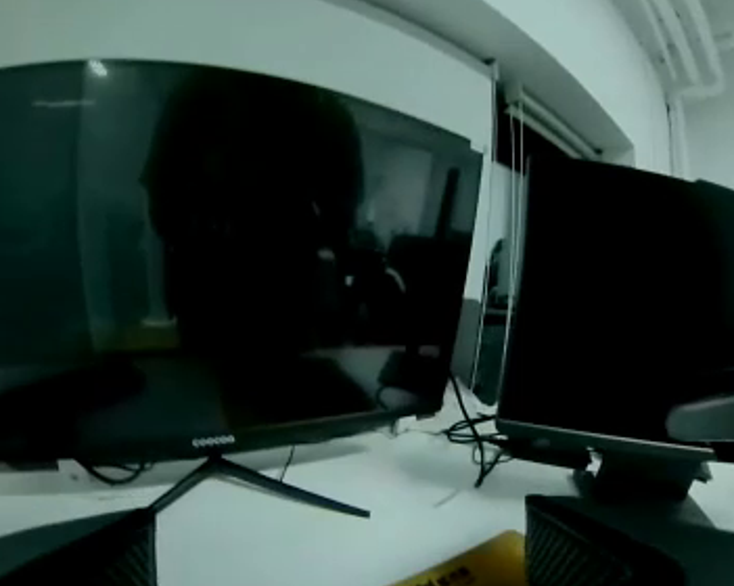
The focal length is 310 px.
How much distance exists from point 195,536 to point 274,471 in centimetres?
14.8

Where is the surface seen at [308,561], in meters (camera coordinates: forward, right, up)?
(0.232, -0.054, -0.258)

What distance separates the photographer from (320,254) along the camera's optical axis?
30.4cm

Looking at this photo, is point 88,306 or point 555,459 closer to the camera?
point 88,306

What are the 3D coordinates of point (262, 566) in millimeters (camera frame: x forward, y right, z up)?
(219, -97, -256)

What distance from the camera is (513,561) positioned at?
24.3cm

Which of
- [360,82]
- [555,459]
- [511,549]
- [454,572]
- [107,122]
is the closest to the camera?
[107,122]

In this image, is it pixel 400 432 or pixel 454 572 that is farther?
pixel 400 432

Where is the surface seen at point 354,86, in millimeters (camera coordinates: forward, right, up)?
(668, -21, 460)

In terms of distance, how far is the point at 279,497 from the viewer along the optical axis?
32.7cm

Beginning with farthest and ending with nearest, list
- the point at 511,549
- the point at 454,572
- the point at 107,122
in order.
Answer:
1. the point at 511,549
2. the point at 454,572
3. the point at 107,122

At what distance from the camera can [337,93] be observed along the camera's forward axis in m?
0.290

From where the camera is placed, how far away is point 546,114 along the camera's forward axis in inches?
42.37

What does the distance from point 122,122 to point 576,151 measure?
5.201 feet

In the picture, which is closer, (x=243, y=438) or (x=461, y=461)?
(x=243, y=438)

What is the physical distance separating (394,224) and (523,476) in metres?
0.414

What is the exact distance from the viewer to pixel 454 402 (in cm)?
56.3

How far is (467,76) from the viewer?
0.841 m

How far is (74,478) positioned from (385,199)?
0.521 metres

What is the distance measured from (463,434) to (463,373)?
12.2cm

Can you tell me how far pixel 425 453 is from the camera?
0.467m

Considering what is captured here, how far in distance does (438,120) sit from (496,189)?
0.477 metres

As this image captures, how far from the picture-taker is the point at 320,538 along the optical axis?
0.266 m
